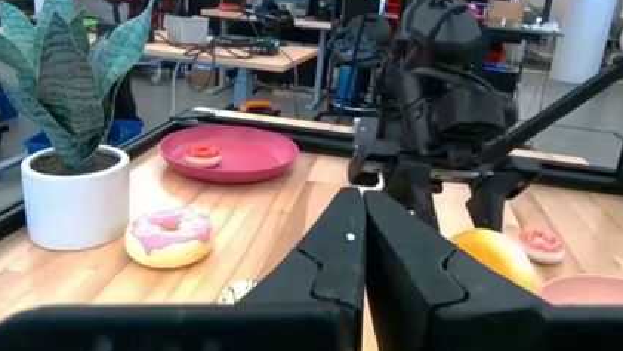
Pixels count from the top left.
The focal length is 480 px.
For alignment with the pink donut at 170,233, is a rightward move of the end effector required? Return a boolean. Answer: false
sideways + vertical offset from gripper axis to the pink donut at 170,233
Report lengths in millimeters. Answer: 150 mm left, then 184 mm down
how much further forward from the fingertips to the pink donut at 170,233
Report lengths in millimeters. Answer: 288 mm
